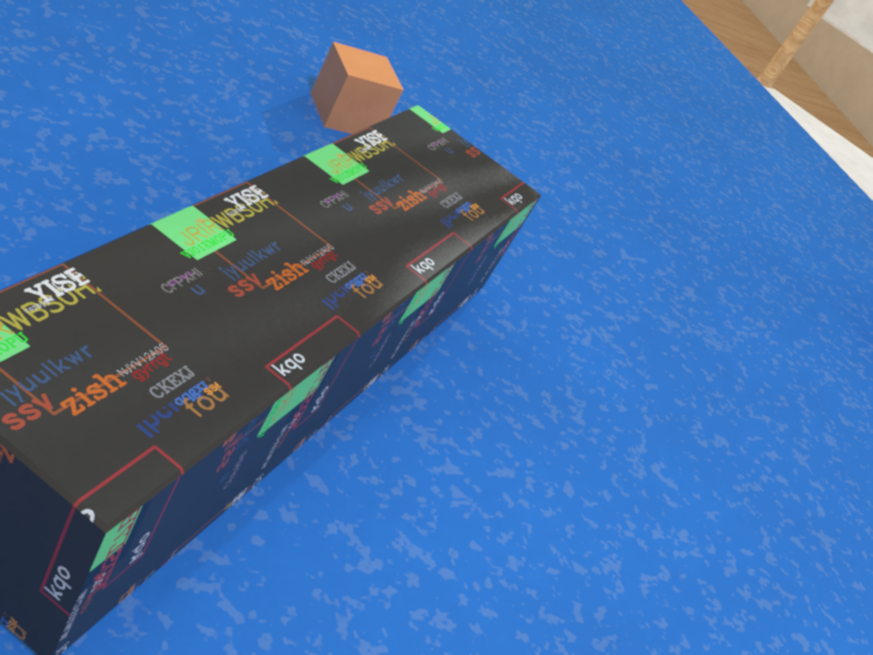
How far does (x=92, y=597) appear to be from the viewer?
0.587 ft

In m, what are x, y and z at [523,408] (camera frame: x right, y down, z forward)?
(0.026, 0.024, 0.306)

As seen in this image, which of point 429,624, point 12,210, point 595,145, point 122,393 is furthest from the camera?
point 595,145

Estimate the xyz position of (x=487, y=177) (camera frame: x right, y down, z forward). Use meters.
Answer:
(0.016, -0.046, 0.312)

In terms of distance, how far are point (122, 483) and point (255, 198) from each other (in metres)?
0.10

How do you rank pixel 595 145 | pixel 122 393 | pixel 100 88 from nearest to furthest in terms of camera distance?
pixel 122 393 < pixel 100 88 < pixel 595 145

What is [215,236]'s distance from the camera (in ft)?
0.75

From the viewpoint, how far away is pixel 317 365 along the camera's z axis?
0.21 meters

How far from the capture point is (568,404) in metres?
0.32

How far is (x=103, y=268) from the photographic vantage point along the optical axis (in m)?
0.20

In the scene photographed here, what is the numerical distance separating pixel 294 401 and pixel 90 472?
0.178ft

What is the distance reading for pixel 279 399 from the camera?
20.2 cm

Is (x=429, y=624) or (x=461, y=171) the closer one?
(x=429, y=624)

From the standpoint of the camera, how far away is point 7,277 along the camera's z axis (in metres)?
0.25

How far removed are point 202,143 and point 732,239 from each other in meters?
0.26

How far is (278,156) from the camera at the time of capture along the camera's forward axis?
1.141ft

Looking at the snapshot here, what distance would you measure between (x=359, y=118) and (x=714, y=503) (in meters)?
0.18

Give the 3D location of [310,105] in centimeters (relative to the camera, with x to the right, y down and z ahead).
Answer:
(-4.7, -8.3, 38.4)

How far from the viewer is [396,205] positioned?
0.904 ft

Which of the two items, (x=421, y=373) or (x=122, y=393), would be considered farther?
(x=421, y=373)

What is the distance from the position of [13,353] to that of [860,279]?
44.2 centimetres

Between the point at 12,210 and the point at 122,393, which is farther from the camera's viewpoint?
the point at 12,210

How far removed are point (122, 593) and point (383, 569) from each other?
2.47 inches
